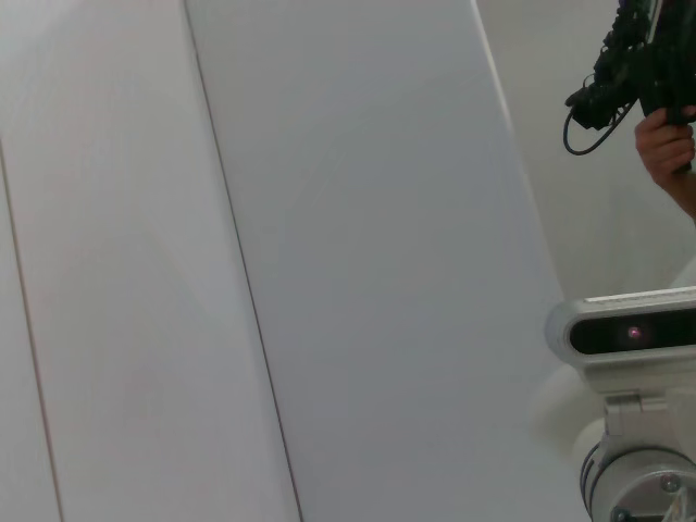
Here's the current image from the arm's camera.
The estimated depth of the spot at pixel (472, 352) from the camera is 80 centimetres.
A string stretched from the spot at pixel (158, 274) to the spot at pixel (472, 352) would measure 38 centimetres.
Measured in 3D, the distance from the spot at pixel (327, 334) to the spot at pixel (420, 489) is 22 centimetres.
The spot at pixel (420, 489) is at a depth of 80 centimetres.
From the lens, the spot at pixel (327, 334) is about 85 centimetres away.
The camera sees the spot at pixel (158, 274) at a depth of 72 centimetres.
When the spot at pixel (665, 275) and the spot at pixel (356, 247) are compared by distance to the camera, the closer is the spot at pixel (356, 247).
